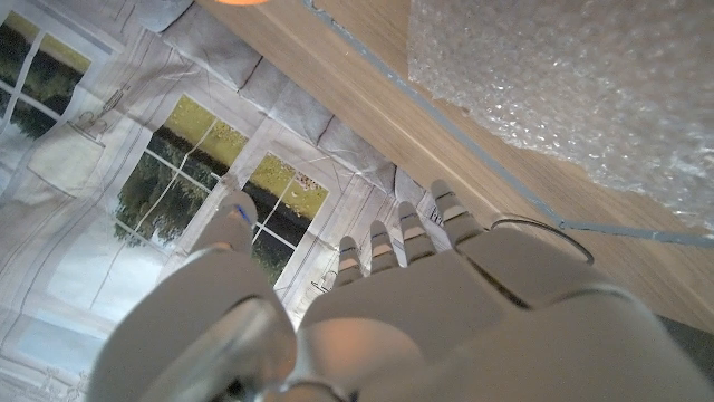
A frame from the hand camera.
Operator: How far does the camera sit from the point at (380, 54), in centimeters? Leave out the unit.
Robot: 19.4
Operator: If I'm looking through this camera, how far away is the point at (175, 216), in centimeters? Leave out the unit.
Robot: 45.3
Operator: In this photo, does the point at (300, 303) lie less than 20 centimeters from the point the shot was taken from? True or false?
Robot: False.
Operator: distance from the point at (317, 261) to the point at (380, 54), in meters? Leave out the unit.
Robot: 0.389
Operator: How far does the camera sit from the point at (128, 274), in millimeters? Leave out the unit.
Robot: 427
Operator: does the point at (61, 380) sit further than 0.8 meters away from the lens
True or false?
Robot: False.
